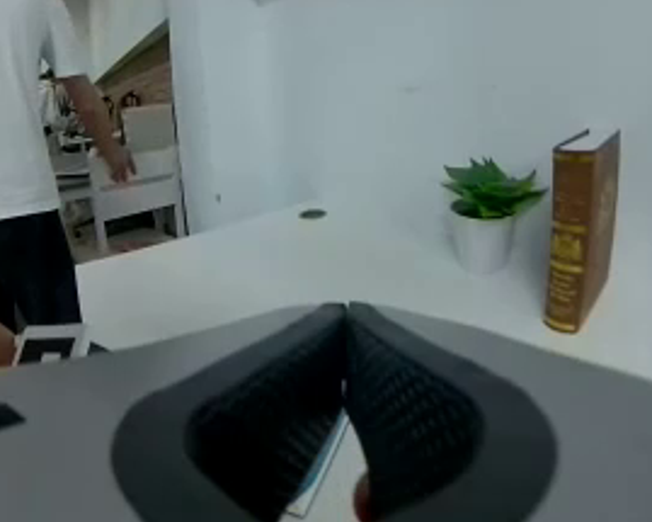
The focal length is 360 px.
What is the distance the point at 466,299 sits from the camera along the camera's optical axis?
0.512 metres

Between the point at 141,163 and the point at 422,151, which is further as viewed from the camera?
the point at 141,163

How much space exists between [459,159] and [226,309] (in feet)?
1.480

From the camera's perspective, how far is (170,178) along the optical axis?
1.504 metres

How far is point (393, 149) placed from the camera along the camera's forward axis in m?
0.709

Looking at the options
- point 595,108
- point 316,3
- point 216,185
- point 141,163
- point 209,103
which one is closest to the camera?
point 595,108

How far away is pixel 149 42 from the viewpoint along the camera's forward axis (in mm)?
1793

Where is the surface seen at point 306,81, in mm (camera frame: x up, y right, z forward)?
(450, -54, 853)

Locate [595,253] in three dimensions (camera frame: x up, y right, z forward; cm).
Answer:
(-1.2, 30.4, 37.3)

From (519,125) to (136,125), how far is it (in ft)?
6.012

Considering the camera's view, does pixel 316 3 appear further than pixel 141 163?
No

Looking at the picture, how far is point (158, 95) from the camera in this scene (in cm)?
213.6

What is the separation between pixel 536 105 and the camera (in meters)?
0.454

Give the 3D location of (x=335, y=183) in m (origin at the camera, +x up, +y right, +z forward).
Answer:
(0.189, 0.024, 0.901)

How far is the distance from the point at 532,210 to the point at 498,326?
0.656 ft

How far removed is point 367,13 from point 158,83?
6.483 feet

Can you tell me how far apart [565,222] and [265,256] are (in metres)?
0.507

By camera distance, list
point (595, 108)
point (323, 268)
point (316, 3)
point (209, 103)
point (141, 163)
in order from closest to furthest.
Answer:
1. point (595, 108)
2. point (323, 268)
3. point (316, 3)
4. point (209, 103)
5. point (141, 163)

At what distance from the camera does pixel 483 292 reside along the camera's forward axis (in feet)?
1.705

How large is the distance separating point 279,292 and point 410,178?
1.106ft

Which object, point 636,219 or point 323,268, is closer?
point 636,219

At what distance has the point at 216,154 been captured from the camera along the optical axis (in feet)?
3.345

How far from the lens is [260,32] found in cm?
93.5
